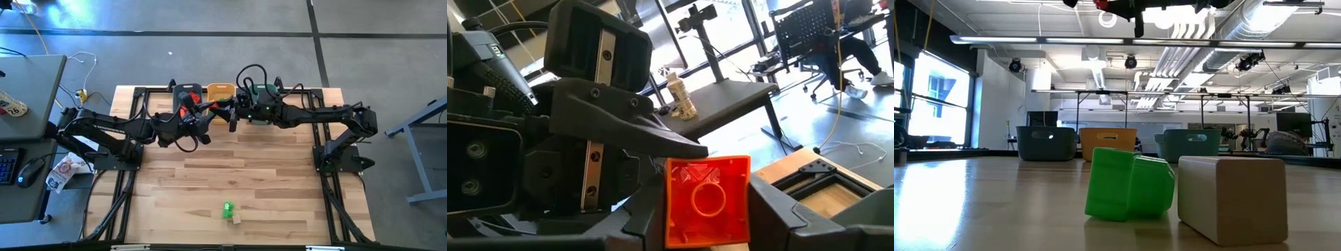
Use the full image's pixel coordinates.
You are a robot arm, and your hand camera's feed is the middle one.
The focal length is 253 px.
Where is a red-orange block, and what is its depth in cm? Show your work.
Pixel: (708, 194)
Edges: (706, 157), (706, 246)
Size in the image = 246 - 157 = 89 px
Physical size ≈ 3.1 cm
Distance from the camera = focal length · physical size / size in the image = 253 · 3.1 / 89 = 8.8 cm
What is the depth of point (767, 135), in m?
2.935
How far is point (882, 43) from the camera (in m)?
3.057
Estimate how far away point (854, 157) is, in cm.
202.5
